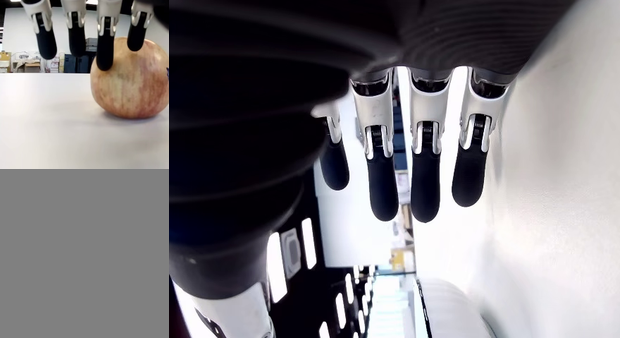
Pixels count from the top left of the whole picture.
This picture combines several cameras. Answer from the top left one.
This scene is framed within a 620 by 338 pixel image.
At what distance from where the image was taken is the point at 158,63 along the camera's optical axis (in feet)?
0.476

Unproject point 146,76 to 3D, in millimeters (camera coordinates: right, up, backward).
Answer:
(46, 6, -142)

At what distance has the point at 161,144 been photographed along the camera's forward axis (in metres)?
0.111

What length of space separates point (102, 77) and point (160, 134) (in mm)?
61

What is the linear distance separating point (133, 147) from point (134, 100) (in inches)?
1.73

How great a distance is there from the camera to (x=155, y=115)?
0.566ft

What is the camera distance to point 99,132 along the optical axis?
0.438ft

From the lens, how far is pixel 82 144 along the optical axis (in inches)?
4.52

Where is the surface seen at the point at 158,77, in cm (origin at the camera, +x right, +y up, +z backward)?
(5.7, 0.6, -14.3)

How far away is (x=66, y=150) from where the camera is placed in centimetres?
10.6

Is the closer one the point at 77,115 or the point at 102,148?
the point at 102,148

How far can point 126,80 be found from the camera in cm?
14.2

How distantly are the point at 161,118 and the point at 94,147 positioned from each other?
0.268ft

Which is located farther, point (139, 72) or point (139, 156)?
point (139, 72)

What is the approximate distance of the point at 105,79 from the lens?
147 millimetres

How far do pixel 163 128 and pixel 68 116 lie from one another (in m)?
0.081
